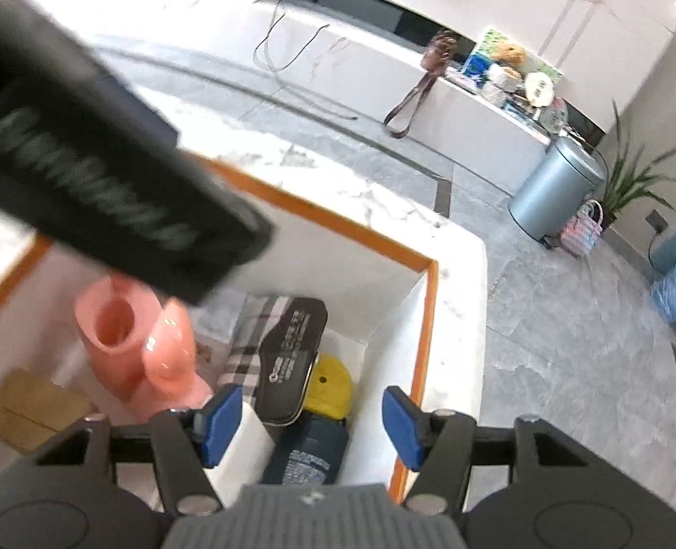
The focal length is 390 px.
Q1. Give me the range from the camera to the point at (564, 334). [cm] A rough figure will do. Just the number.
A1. 114

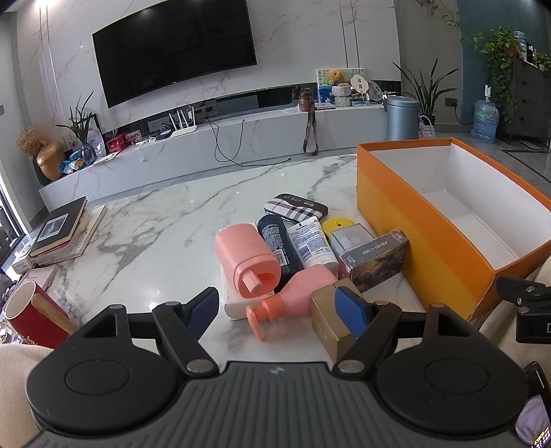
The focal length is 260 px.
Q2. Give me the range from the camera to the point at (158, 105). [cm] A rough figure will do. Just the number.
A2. 169

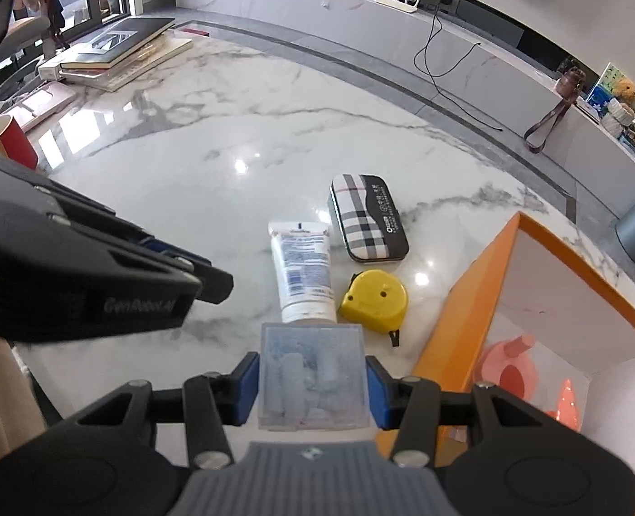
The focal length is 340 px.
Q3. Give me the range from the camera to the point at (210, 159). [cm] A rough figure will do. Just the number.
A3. 37

